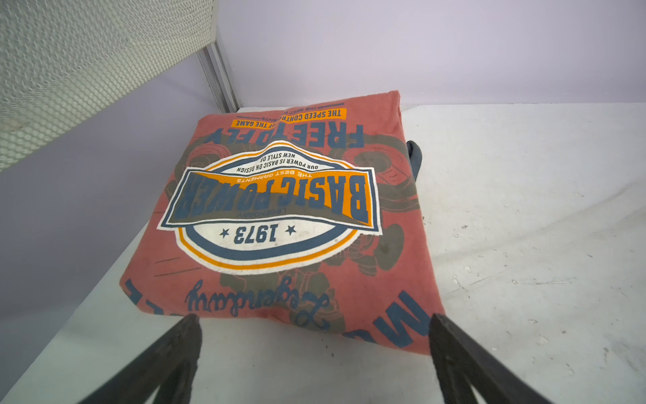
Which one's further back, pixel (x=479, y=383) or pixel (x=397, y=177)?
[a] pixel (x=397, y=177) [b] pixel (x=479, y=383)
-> a
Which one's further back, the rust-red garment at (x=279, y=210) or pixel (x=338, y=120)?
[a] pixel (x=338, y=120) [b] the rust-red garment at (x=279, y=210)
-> a
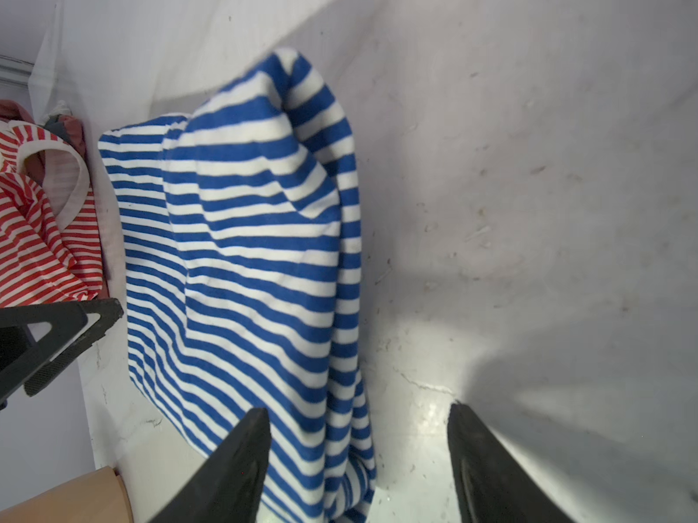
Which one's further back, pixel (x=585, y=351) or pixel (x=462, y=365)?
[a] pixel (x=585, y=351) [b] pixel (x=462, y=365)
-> b
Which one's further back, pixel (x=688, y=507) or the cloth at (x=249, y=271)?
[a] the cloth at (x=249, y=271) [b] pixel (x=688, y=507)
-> a
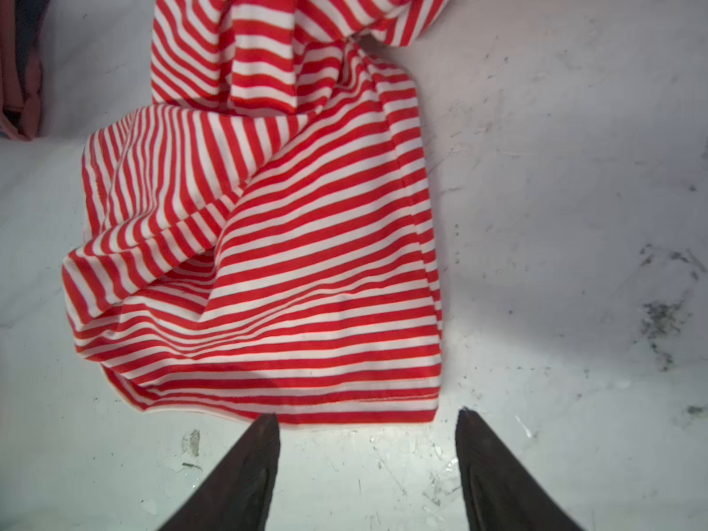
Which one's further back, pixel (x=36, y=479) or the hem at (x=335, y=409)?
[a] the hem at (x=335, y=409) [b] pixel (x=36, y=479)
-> b
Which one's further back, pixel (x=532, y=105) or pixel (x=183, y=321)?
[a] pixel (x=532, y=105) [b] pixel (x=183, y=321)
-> b
